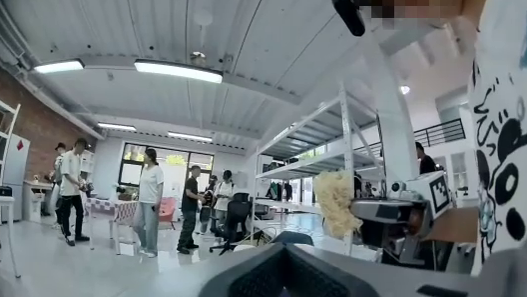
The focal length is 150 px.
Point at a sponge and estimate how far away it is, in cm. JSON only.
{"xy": [334, 203], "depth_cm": 19.1}
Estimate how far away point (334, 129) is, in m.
1.699
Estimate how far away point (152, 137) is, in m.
4.356
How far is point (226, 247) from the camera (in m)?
2.427
